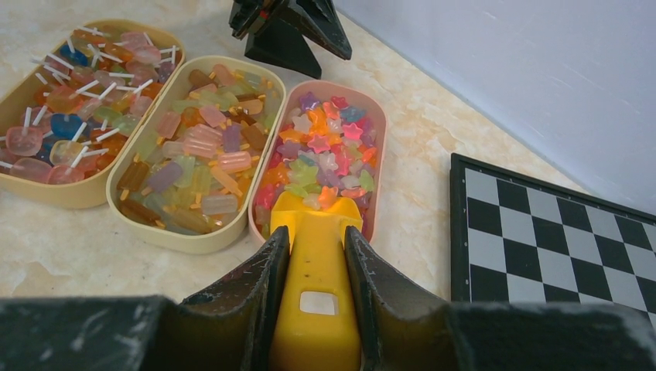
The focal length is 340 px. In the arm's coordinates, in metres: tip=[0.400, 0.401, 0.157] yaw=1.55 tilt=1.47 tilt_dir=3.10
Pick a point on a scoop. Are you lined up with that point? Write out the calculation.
Scoop: at (315, 344)
Going straight down, the gripper lands at: (319, 233)
Offset right in the picture ≈ -0.009 m
Offset up in the picture ≈ -0.052 m
Picture right, in the arm's axes = (cos(yaw), sin(yaw)) = (cos(1.55), sin(1.55)) = (0.021, 1.000)
Picture up, in the arm's axes = (-sin(yaw), cos(yaw)) = (-1.000, 0.021)
Move = offset right × picture right + offset up × picture up = -0.009 × (0.021, 1.000) + (-0.052) × (-1.000, 0.021) = (0.052, -0.010) m
Goal = tip + move = (0.400, 0.401) + (0.052, -0.010) = (0.452, 0.391) m
Distance to move = √(0.052² + (-0.010)²) = 0.053 m
Lined up (within 0.02 m)? 0.053 ≥ 0.02, so no
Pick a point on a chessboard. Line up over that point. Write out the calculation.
Chessboard: at (552, 245)
Going straight down, the gripper lands at: (319, 233)
Offset right in the picture ≈ 0.253 m
Offset up in the picture ≈ 0.069 m, ignoring height (the point only appears below the landing spot because of the viewpoint)
Picture right, in the arm's axes = (cos(yaw), sin(yaw)) = (cos(1.55), sin(1.55)) = (0.021, 1.000)
Picture up, in the arm's axes = (-sin(yaw), cos(yaw)) = (-1.000, 0.021)
Move = offset right × picture right + offset up × picture up = 0.253 × (0.021, 1.000) + 0.069 × (-1.000, 0.021) = (-0.064, 0.254) m
Goal = tip + move = (0.400, 0.401) + (-0.064, 0.254) = (0.336, 0.655) m
Distance to move = √((-0.064)² + 0.254²) = 0.262 m
Lined up already (within 0.02 m)? 0.262 ≥ 0.02, so no
